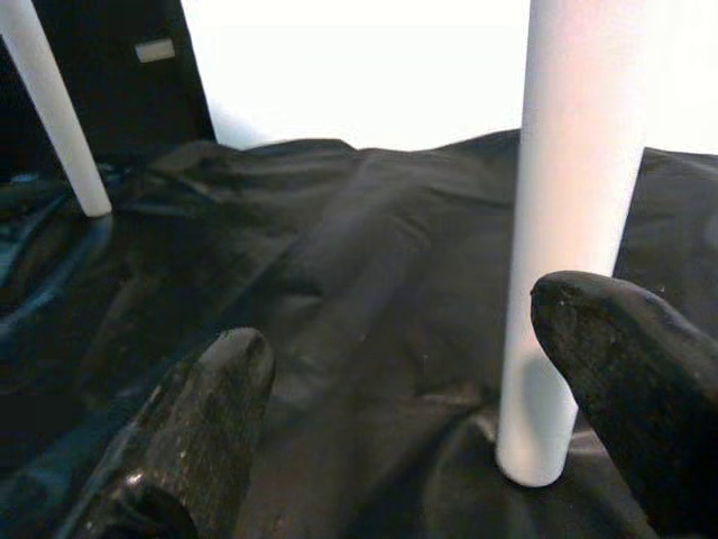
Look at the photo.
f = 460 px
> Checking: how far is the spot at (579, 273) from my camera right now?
9.3 centimetres, roughly.
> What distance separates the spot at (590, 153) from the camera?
Roughly 11.3 centimetres from the viewpoint.
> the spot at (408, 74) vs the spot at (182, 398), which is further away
My answer is the spot at (408, 74).
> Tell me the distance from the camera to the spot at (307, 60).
It's 54.9 centimetres away.
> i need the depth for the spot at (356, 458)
Roughly 16.9 centimetres.
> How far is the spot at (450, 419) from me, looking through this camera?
It's 18.5 centimetres away.
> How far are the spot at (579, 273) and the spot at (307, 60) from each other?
About 53.1 centimetres.
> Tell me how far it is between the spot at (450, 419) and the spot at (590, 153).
Around 11.8 centimetres.
